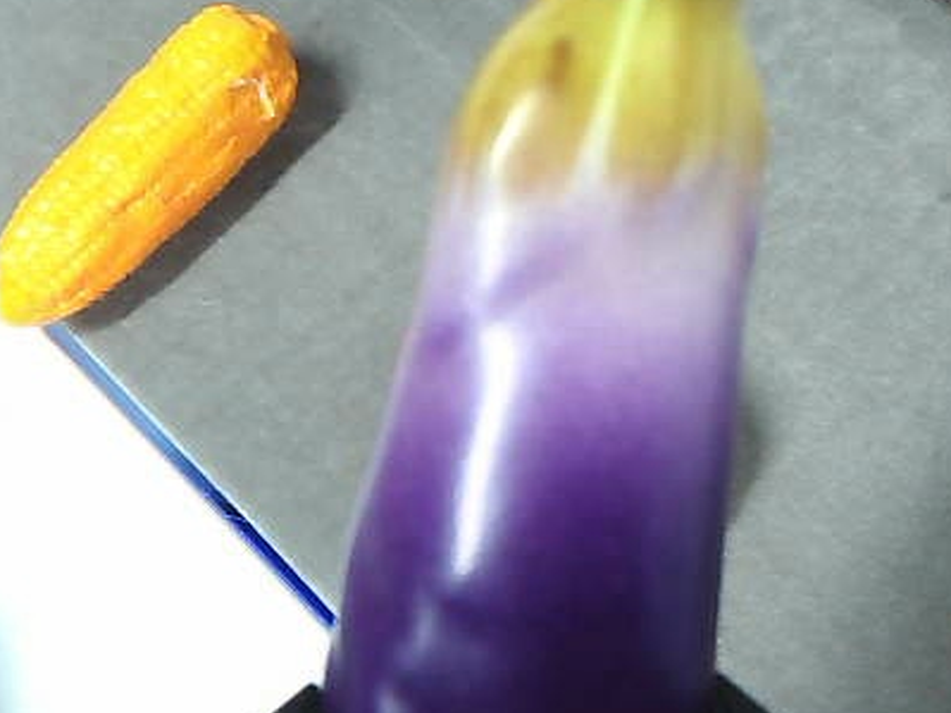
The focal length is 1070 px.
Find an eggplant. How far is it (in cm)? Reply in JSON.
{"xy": [549, 556], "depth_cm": 9.6}
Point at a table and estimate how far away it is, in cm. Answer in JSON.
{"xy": [918, 485], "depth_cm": 35.9}
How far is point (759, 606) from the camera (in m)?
0.35
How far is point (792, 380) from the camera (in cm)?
37.0
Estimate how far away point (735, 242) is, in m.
0.10
